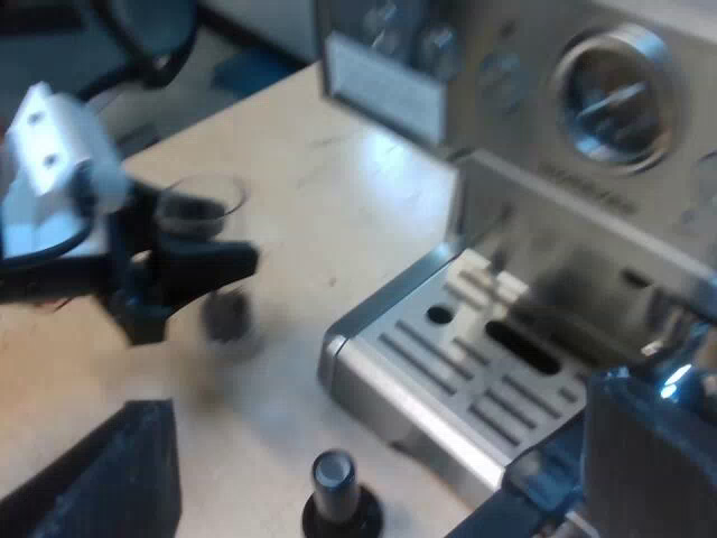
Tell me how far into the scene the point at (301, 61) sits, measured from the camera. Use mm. Roughly 2213 millimetres.
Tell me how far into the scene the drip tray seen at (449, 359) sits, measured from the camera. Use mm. Roughly 439 millimetres.
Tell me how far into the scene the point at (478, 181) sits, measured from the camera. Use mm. Roughly 286 millimetres.
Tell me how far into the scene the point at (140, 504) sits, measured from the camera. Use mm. Roughly 92 millimetres.
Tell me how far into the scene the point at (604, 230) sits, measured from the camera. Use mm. Roughly 247 millimetres.
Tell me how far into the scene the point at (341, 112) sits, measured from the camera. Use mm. Roughly 739 millimetres.
